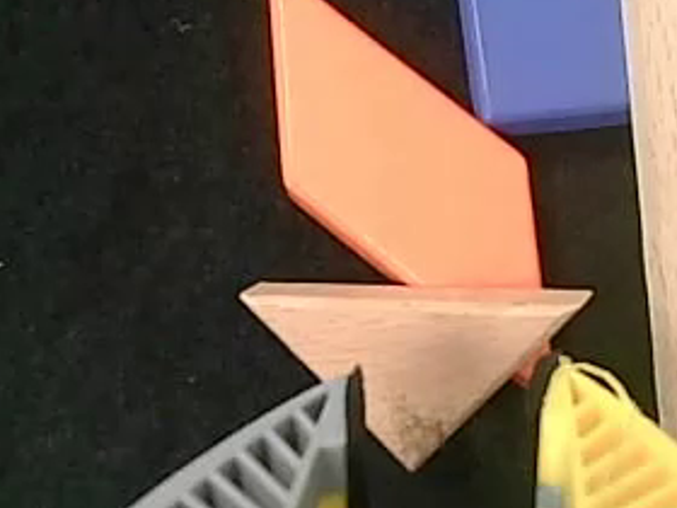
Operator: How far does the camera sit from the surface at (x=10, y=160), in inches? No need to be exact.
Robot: About 7 in.
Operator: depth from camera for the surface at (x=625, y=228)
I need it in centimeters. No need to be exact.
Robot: About 16 cm.
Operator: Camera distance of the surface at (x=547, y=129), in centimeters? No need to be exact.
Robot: About 16 cm.
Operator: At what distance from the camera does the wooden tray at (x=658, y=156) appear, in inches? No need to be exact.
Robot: About 6 in.
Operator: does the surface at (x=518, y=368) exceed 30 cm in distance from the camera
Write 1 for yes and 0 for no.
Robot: 0
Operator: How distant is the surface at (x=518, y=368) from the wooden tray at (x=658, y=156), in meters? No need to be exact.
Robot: About 0.04 m.
